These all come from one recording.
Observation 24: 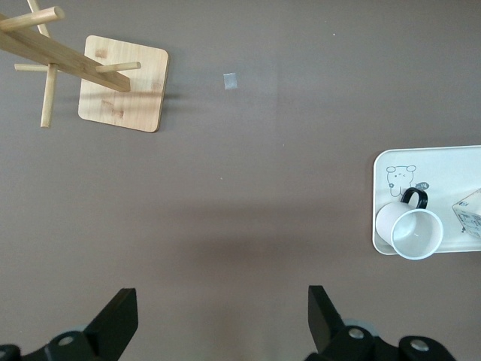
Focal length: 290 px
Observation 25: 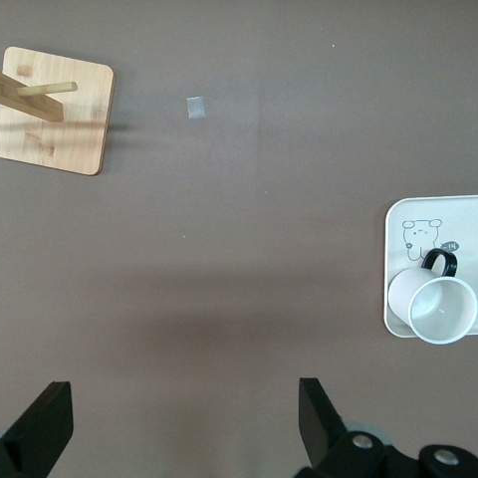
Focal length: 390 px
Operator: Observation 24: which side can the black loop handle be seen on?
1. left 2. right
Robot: 2
